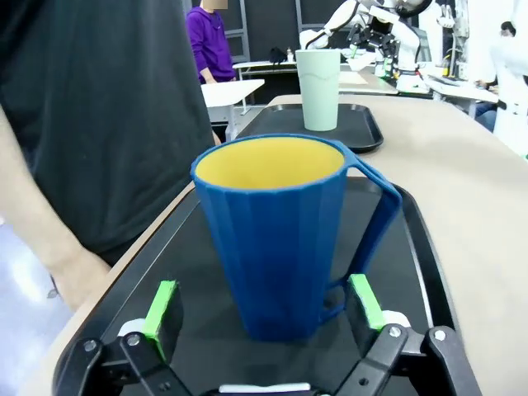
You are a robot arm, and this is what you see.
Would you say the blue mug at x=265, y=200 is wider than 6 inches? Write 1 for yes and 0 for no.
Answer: 0
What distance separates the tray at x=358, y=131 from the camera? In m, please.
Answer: It's about 0.550 metres away.
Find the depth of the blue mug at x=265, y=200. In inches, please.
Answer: Approximately 4.5 inches.
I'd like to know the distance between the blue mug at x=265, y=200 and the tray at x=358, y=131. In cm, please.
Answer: About 49.3 centimetres apart.
